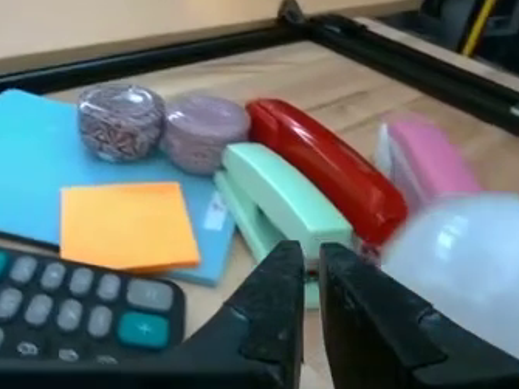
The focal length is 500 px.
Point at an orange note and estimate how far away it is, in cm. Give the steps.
Pixel: (126, 227)
Endpoints: (61, 230), (191, 225)
Size in the image = sqrt((191 - 61)^2 + (230 - 225)^2) = 130 px
True size ≈ 7.5 cm
Depth = focal length * true size / size in the image = 500 * 7.5 / 130 = 28.8 cm
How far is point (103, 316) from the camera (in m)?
0.23
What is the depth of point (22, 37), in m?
0.53
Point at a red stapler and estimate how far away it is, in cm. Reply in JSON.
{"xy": [366, 197], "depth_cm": 28.0}
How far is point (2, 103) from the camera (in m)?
0.39
